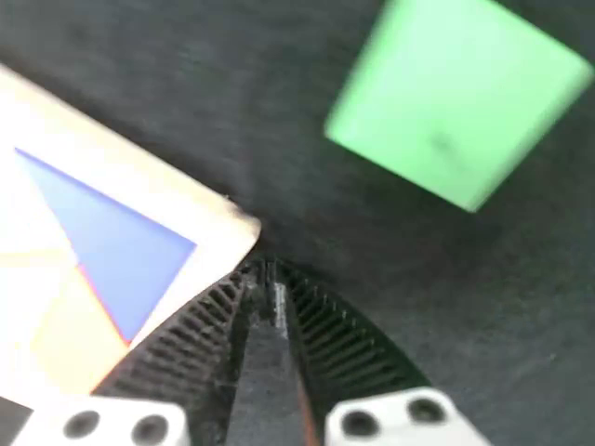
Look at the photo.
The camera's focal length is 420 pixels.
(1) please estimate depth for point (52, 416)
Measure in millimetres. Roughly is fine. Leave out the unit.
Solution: 73
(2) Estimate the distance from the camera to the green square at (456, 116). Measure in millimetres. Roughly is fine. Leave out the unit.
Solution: 87
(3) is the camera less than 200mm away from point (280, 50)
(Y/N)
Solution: Y
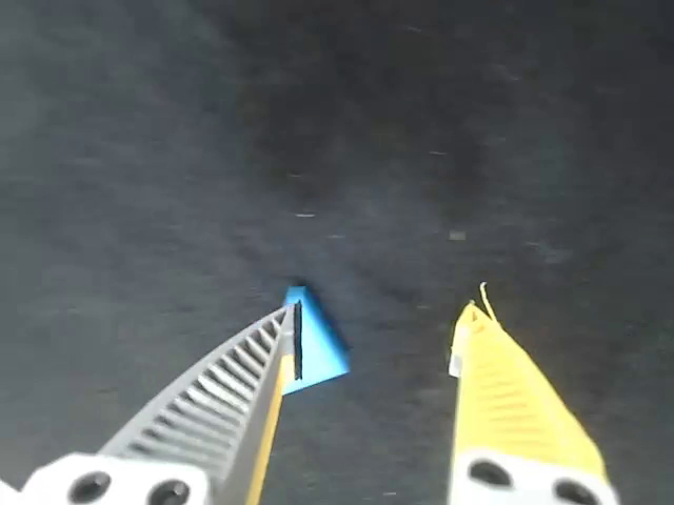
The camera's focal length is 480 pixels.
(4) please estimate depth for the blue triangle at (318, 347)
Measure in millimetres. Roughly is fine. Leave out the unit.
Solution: 169
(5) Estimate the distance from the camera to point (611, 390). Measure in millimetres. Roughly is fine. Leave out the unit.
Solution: 181
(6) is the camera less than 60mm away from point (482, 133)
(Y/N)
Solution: N
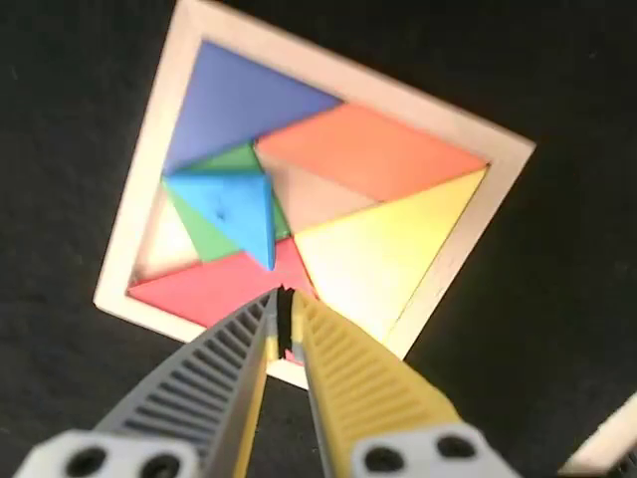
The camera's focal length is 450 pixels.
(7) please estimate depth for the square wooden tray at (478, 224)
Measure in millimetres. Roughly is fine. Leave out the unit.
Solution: 159
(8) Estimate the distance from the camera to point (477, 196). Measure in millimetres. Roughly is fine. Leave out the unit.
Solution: 156
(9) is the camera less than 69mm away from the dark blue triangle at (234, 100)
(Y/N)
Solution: N
